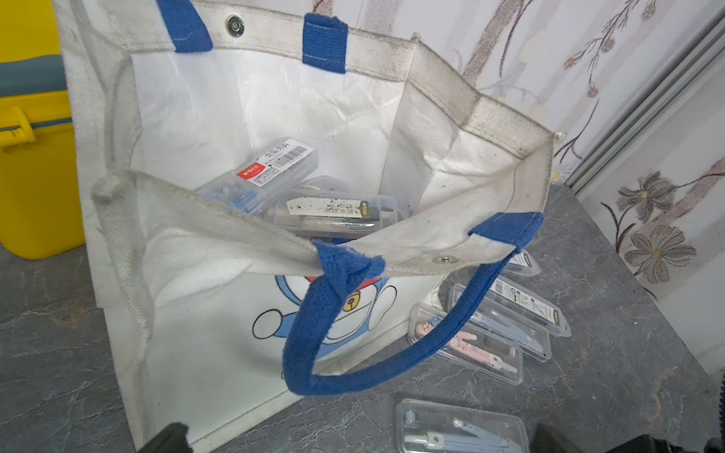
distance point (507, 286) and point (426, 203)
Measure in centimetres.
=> I'd say 21.0 cm.
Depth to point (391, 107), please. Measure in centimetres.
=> The camera is 30.3 cm from point (391, 107).
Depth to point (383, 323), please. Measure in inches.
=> Somewhere near 13.5 in.
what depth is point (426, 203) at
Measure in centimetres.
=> It's roughly 32.1 cm from the lens.
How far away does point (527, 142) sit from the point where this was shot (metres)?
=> Looks like 0.263 m.
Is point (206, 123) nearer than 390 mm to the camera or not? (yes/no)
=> Yes.
